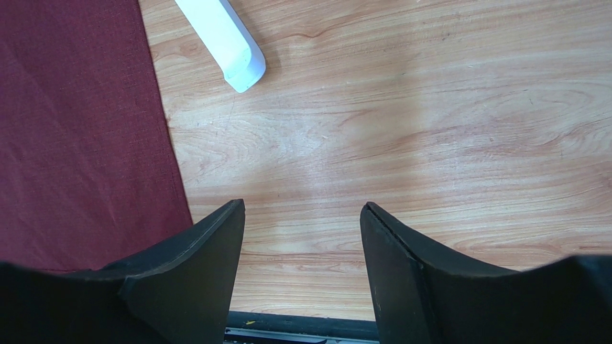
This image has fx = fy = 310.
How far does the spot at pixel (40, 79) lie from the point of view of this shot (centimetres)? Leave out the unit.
32

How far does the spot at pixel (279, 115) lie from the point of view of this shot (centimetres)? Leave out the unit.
25

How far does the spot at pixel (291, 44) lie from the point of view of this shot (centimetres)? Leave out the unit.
23

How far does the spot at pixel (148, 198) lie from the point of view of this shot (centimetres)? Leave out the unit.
32

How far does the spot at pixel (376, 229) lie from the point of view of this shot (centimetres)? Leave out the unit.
11

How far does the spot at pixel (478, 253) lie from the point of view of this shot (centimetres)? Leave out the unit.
23

